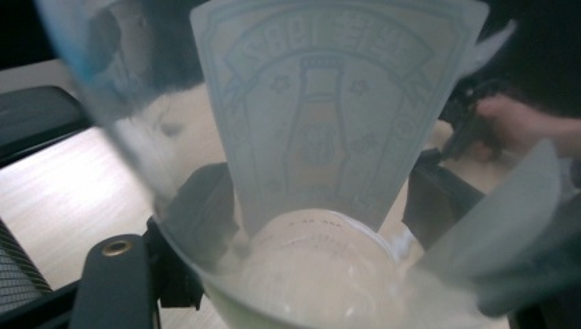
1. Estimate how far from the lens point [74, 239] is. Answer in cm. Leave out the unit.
28.0
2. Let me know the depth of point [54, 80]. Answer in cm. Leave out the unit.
109.7
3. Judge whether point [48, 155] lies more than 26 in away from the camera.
nope
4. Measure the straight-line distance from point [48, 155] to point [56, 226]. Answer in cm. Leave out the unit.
13.8
